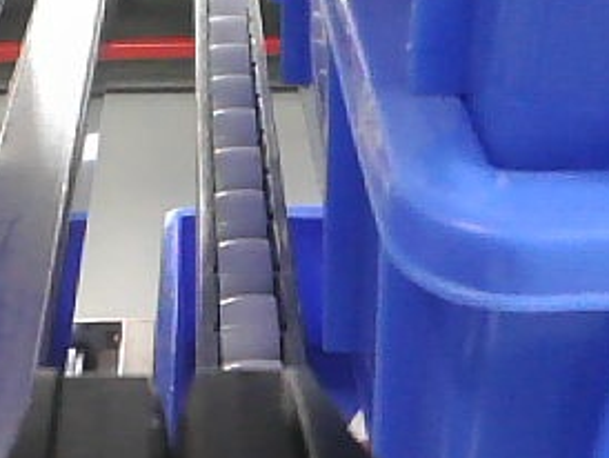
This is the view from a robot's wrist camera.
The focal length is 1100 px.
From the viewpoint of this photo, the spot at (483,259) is 18.0 centimetres away.
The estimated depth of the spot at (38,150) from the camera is 46.4 centimetres.
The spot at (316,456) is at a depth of 9.6 centimetres.
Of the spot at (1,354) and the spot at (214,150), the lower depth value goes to the spot at (1,354).
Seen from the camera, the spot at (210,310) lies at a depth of 43.8 centimetres.
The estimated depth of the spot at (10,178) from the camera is 44.1 centimetres.
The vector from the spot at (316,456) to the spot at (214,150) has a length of 44.8 centimetres.
